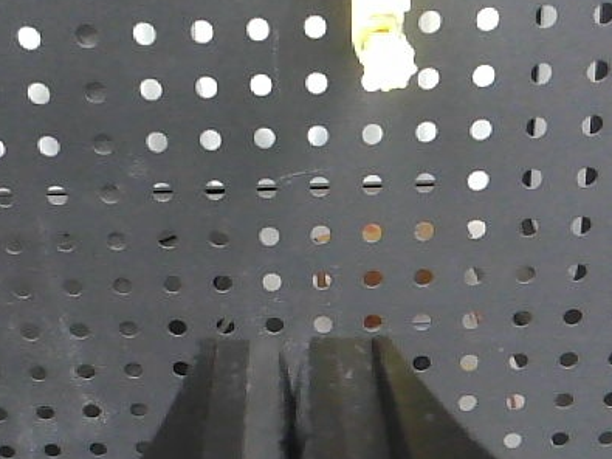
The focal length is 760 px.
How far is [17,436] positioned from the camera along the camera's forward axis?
27.0 centimetres

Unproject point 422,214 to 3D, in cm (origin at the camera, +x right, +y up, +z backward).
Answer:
(3.6, 0.5, -23.6)

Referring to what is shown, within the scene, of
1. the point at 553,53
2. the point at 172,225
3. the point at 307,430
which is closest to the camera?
the point at 307,430

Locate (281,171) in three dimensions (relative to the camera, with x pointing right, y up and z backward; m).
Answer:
(-0.007, 0.018, -0.230)

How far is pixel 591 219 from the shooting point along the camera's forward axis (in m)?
0.24

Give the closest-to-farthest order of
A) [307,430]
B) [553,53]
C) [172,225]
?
1. [307,430]
2. [553,53]
3. [172,225]

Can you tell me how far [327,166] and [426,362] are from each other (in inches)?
3.07

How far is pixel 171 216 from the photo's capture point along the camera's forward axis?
0.24 meters

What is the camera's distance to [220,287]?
0.25 metres

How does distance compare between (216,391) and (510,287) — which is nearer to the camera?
(216,391)

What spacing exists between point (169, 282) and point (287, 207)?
4.7 cm

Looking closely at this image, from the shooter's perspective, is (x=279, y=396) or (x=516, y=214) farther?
(x=516, y=214)

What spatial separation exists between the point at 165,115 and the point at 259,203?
1.54 inches

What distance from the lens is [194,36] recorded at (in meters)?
0.21

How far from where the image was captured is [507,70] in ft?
0.72

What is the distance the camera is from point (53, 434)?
0.27m

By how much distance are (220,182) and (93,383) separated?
0.281 feet

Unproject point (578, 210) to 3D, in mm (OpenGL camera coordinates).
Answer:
(83, 6, -237)

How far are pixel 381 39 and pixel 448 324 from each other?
10.2 centimetres

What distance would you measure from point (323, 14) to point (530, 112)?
0.07 metres

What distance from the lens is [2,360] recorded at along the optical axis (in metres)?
0.26

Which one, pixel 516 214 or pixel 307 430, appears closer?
pixel 307 430

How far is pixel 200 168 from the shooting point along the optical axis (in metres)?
0.23
